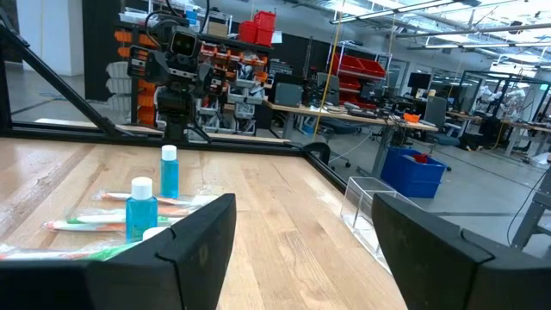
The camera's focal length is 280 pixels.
Query: In the camera view, which horizontal direction from the white cap at pixel (142, 183) is the gripper in?
[a] right
[b] left
Result: a
Query: To bring the blue bottle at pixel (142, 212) into line with the stationary gripper, toward which side of the picture should it be moved?
[a] right
[b] left
Result: a
Query: Would the fingertips move past the white cap at pixel (142, 183) with the gripper advancing 10 cm?
[a] Yes
[b] No
Result: b
